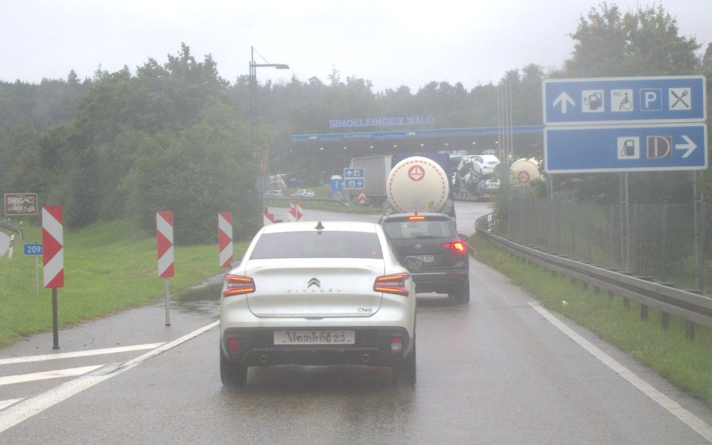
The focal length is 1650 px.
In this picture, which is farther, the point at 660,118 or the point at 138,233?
the point at 660,118

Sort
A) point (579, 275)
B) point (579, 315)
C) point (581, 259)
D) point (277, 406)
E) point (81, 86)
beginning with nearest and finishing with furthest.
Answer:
point (277, 406)
point (81, 86)
point (579, 315)
point (581, 259)
point (579, 275)

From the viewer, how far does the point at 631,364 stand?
17691 millimetres

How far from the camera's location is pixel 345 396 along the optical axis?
45.0 ft

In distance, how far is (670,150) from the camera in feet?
149

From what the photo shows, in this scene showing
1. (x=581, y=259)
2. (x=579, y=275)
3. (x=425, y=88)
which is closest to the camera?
(x=581, y=259)

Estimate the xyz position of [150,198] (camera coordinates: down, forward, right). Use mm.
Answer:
(-359, 25080, -3123)

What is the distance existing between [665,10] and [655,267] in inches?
1634

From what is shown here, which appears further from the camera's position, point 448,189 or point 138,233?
point 448,189

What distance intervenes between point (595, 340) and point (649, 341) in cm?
100

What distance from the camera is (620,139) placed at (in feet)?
149

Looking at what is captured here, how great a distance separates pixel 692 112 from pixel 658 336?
2647 centimetres

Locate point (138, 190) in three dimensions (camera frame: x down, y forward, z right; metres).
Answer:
(-0.39, 20.35, -2.69)

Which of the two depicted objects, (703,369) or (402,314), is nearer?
(402,314)

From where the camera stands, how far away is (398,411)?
13.6m

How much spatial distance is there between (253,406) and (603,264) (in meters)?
18.4

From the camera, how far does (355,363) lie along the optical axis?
13715 millimetres

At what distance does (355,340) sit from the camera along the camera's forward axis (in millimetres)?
13682

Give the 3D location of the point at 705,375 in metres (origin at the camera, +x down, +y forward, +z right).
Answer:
(1.37, 14.90, 3.18)

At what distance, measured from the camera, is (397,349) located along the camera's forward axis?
1378cm

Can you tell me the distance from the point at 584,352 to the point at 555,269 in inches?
831

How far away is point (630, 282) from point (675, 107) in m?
22.0

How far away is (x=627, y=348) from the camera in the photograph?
776 inches
